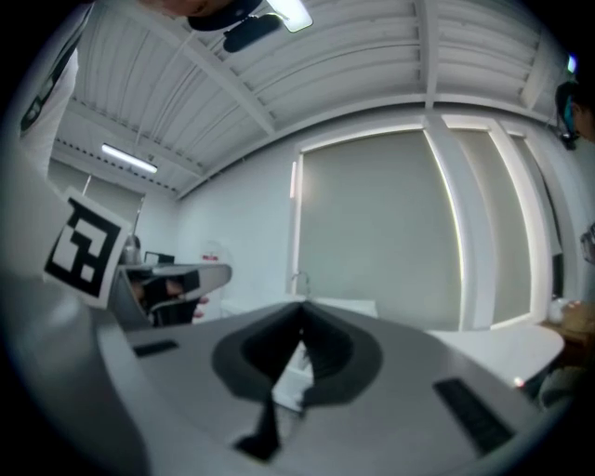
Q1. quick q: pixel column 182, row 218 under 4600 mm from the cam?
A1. Yes.

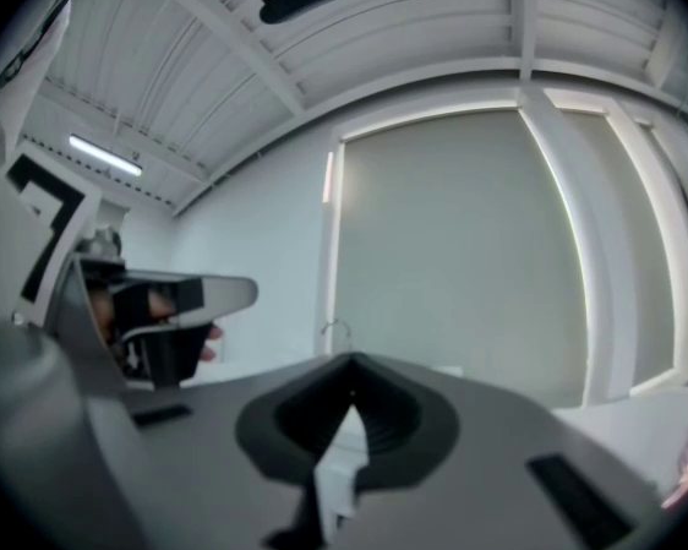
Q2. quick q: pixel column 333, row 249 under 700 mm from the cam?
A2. No.

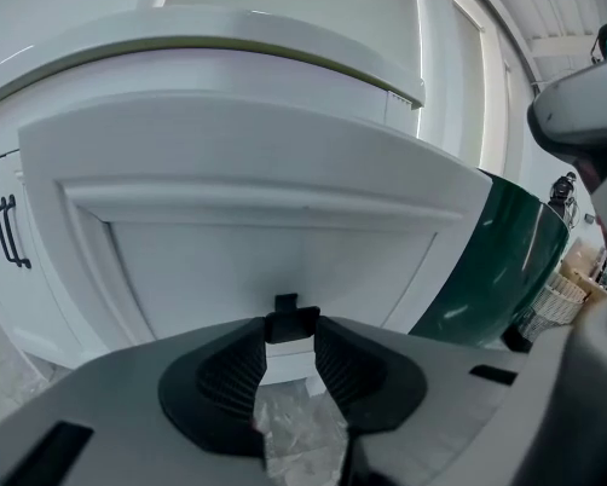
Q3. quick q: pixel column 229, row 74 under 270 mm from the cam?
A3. Yes.

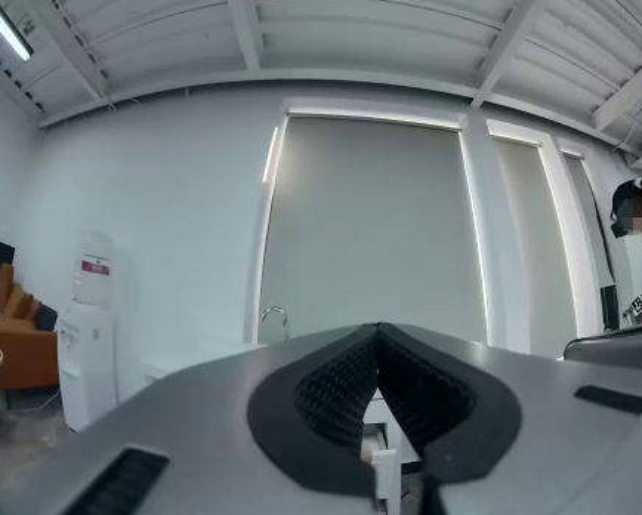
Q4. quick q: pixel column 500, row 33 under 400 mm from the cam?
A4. No.

